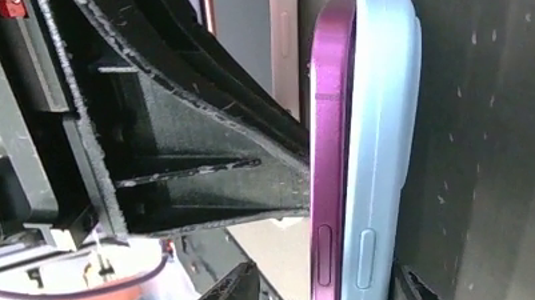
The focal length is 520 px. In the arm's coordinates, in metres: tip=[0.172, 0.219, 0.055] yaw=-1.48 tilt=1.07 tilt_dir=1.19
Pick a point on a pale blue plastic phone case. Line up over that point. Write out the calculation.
Pale blue plastic phone case: at (378, 144)
Where the gripper would land: (443, 231)
Gap right in the image ≈ 0.022 m, after correcting for the viewing angle (in raw pixels, the point is left of the landing spot)
Gap up in the image ≈ 0.045 m
Image right, in the arm's axes = (cos(yaw), sin(yaw)) = (cos(-1.48), sin(-1.48)) = (0.091, -0.996)
Image up, in the arm's axes = (-sin(yaw), cos(yaw)) = (0.996, 0.091)
Move = gap right × image right + gap up × image up = 0.022 × (0.091, -0.996) + 0.045 × (0.996, 0.091) = (0.047, -0.018) m
Target = tip + move = (0.172, 0.219) + (0.047, -0.018) = (0.219, 0.201) m
Length of the move = √(0.047² + (-0.018)²) = 0.050 m
Lined up before the move (within 0.02 m)? 0.050 ≥ 0.02, so no
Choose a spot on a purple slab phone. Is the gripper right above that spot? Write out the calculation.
Purple slab phone: at (327, 211)
Where the gripper would land: (443, 231)
Gap right in the image ≈ 0.012 m, after correcting for the viewing angle (in raw pixels, the point is left of the landing spot)
Gap up in the image ≈ 0.026 m
Image right, in the arm's axes = (cos(yaw), sin(yaw)) = (cos(-1.48), sin(-1.48)) = (0.091, -0.996)
Image up, in the arm's axes = (-sin(yaw), cos(yaw)) = (0.996, 0.091)
Move = gap right × image right + gap up × image up = 0.012 × (0.091, -0.996) + 0.026 × (0.996, 0.091) = (0.027, -0.010) m
Target = tip + move = (0.172, 0.219) + (0.027, -0.010) = (0.199, 0.209) m
Length of the move = √(0.027² + (-0.010)²) = 0.029 m
Lined up (within 0.02 m)? 0.029 ≥ 0.02, so no
